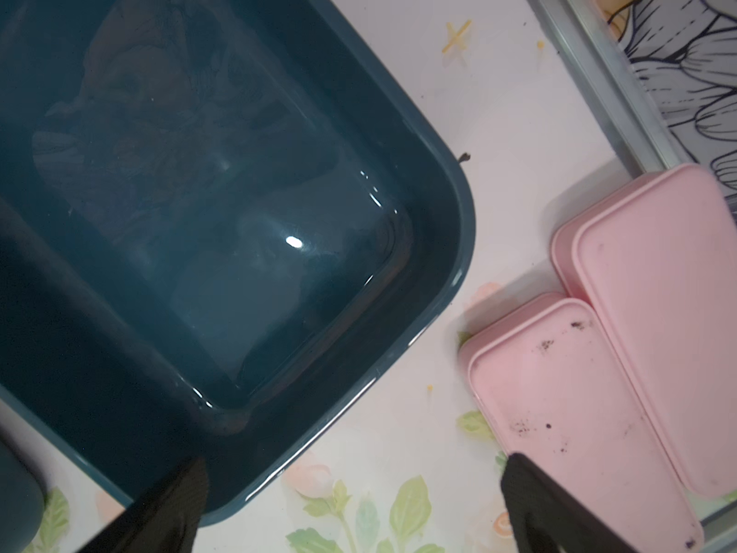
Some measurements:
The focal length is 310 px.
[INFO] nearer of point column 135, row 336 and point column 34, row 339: Point column 34, row 339
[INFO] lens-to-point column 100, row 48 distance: 19.9 cm
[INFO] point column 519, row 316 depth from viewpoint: 21.3 cm
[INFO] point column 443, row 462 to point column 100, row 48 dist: 36.5 cm
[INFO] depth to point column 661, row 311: 20.1 cm
